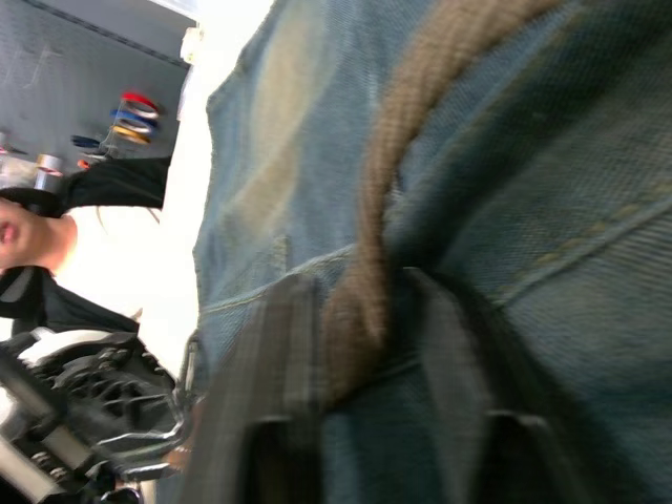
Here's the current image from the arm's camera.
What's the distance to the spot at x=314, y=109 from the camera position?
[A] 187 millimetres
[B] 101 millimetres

A

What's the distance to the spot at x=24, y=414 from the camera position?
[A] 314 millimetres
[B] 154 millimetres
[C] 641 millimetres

B

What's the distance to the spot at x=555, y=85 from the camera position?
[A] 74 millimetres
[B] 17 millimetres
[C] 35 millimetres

A

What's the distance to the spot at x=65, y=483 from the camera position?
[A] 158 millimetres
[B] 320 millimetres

A

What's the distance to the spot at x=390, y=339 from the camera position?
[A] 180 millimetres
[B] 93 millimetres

B

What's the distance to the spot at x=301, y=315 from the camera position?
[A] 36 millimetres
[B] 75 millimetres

B

